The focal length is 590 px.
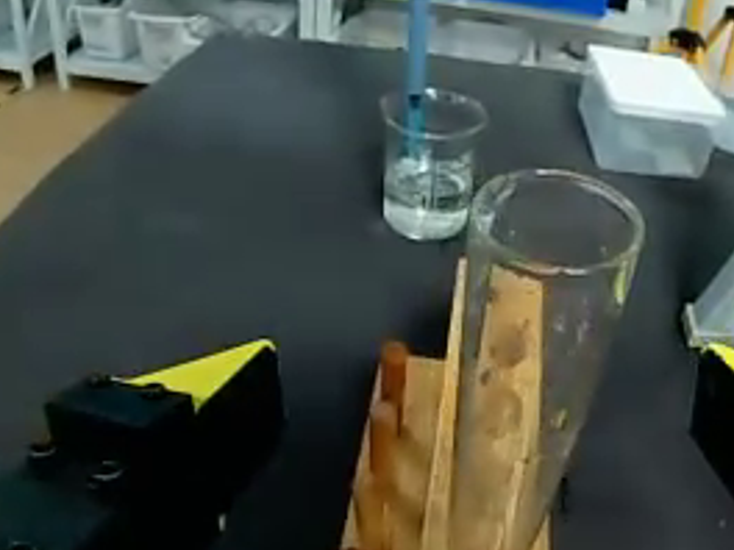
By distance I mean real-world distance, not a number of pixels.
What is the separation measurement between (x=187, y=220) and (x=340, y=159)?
13.4cm

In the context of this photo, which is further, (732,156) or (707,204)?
(732,156)

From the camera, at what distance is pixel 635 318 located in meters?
0.33

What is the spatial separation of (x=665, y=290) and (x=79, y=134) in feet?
6.84

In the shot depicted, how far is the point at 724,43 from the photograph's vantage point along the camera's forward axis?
180.9 cm

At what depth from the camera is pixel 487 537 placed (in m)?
0.11

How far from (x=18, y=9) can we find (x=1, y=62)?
12.42 inches

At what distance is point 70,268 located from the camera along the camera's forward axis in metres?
0.35

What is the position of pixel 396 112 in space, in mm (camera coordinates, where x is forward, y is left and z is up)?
(361, -17, 102)

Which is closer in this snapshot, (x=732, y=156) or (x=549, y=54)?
(x=732, y=156)

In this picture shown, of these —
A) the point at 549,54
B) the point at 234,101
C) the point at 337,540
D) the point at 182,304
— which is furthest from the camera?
the point at 549,54

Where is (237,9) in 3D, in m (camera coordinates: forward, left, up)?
(1.959, 0.508, 0.932)

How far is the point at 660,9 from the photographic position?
1615 mm

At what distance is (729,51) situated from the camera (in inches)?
61.16

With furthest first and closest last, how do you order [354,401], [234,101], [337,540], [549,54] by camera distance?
[549,54] > [234,101] > [354,401] > [337,540]

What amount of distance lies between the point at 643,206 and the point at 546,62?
1.59 m

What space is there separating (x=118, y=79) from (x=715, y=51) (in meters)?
2.38

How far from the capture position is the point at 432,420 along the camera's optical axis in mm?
266

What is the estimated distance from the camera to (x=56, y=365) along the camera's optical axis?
29.7 cm

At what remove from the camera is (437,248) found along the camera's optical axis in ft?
1.25

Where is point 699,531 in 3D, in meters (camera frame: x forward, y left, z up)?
(0.223, -0.142, -0.129)

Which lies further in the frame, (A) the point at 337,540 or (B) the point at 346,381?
(B) the point at 346,381

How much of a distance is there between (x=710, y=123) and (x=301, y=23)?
1616 millimetres
